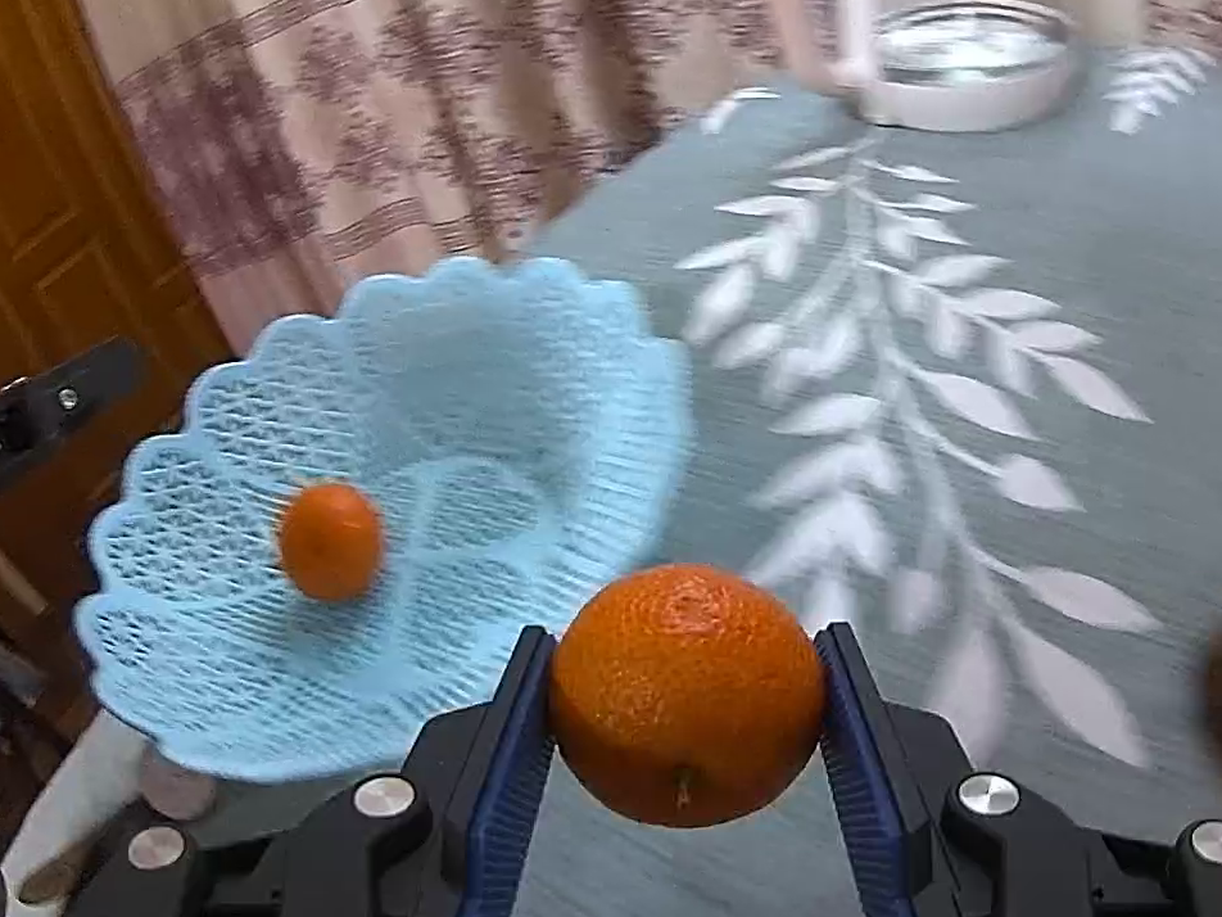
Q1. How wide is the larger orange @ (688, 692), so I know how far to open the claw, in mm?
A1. Somewhere near 38mm.

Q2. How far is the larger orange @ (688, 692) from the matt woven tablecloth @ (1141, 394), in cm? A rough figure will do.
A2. It comes to 22cm.

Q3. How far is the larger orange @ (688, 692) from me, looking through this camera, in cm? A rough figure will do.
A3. The larger orange @ (688, 692) sits about 10cm away.

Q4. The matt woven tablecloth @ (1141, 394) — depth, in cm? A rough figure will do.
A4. It's 24cm away.

